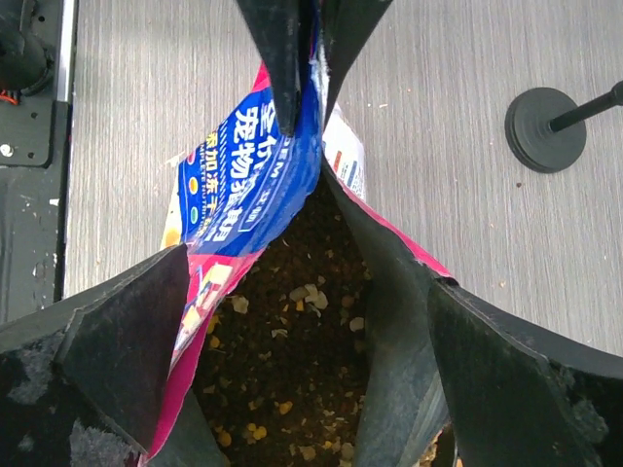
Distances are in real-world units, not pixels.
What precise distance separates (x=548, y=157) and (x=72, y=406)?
22.45 inches

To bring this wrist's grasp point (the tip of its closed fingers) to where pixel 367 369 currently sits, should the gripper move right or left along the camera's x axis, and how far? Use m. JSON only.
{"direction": "right", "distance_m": 0.051}

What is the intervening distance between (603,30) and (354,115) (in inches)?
15.51

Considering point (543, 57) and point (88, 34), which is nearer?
point (88, 34)

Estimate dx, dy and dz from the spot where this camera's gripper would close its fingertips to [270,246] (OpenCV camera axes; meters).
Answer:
(-0.031, -0.007, 0.193)

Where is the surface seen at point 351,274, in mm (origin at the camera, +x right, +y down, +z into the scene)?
(36, 37, 377)

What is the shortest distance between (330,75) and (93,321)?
0.11m

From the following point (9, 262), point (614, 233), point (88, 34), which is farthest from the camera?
point (614, 233)

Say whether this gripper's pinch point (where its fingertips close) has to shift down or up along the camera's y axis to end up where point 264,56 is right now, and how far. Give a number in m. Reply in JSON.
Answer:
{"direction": "up", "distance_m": 0.076}

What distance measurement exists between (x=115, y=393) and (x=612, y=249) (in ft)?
2.05

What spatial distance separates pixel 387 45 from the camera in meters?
0.51

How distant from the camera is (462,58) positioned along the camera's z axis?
1.727ft

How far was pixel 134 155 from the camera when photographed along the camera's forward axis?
43.2 cm

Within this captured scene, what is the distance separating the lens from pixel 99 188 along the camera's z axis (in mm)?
422

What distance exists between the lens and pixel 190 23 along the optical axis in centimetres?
46.0

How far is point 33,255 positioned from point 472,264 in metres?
0.47

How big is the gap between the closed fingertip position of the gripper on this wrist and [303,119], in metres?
0.06

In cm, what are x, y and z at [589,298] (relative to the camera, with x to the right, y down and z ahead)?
(35.1, 8.2, 52.6)

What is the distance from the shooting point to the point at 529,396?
0.255 feet

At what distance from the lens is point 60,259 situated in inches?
16.16

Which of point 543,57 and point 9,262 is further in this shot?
point 543,57

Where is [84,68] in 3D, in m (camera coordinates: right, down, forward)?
(-0.235, -0.170, 0.432)

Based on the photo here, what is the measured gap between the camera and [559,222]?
0.53 meters

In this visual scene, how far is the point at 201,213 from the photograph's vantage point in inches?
10.91

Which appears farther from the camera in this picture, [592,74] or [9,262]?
[592,74]

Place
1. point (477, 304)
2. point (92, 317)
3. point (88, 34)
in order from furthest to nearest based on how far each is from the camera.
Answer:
point (88, 34), point (477, 304), point (92, 317)

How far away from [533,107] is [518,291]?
0.23 m
